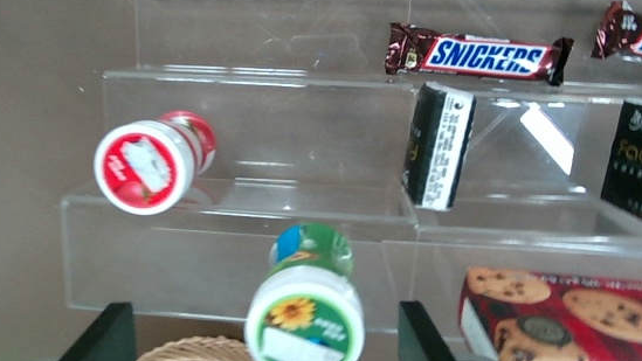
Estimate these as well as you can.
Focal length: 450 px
Let me know whether the white lid near [144, 162] exceeds 10 cm in width. -> No
